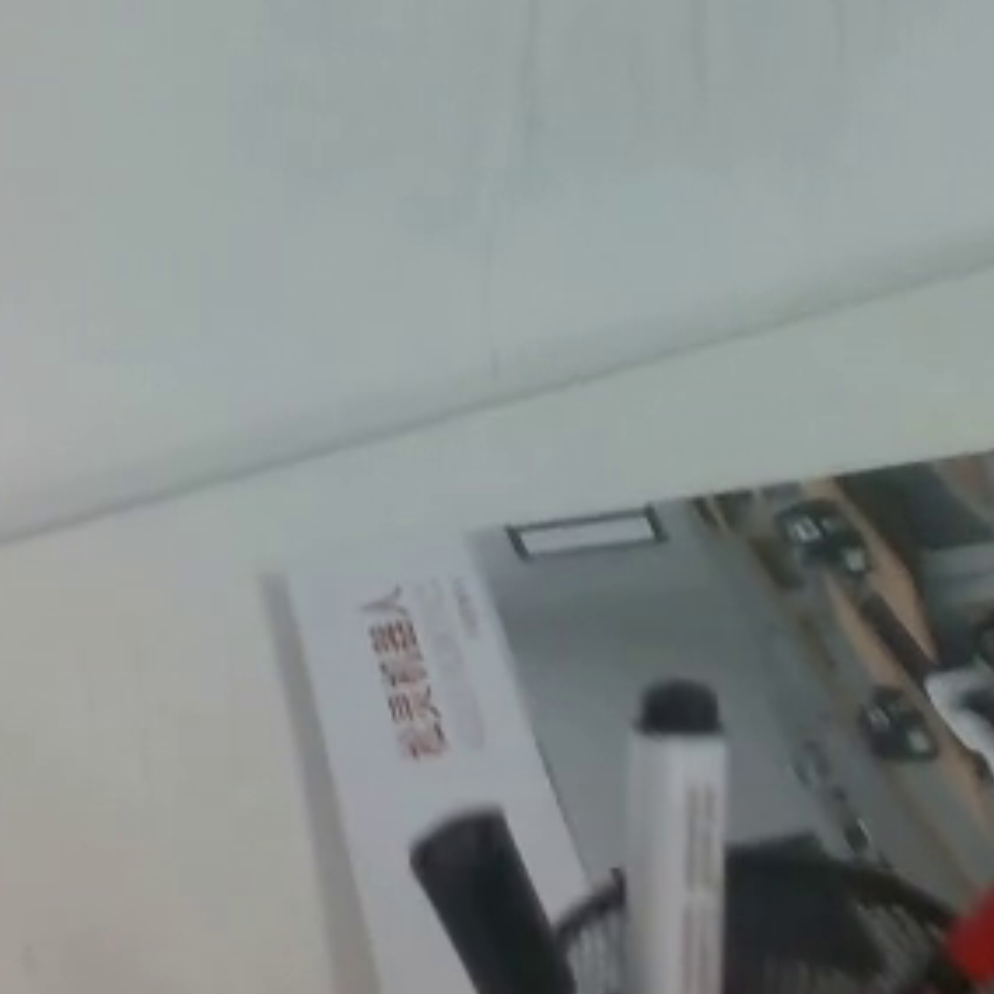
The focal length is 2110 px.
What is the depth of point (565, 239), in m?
0.604
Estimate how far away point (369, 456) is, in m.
0.618
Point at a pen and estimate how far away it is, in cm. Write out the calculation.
Location: (474, 873)
Edges: (465, 969), (551, 930)
Size in pixels = sqrt((551 - 465)^2 + (969 - 930)^2) = 94 px
Real size ≈ 1.4 cm
Depth = focal length * real size / size in pixels = 2110 * 1.4 / 94 = 31.4 cm
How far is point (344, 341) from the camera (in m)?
0.595
